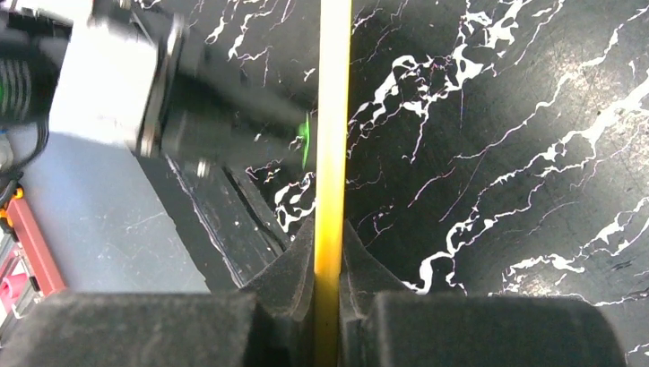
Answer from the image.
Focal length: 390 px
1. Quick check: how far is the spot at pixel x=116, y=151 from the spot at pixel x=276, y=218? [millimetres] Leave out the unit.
301
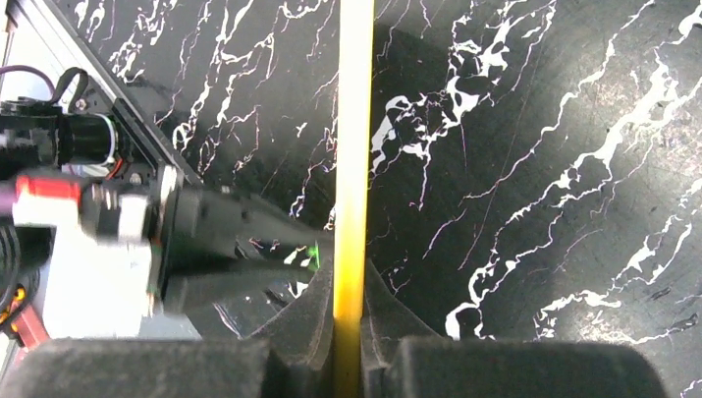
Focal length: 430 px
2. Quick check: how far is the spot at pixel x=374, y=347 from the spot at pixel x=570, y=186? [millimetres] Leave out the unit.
253
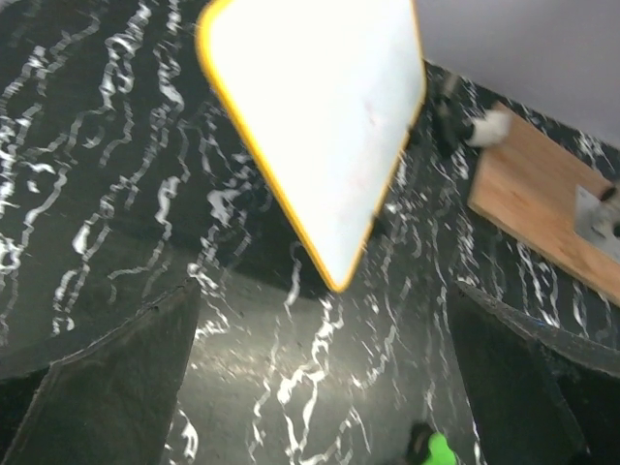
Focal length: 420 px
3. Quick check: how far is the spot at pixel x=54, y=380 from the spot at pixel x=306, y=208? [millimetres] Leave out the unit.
274
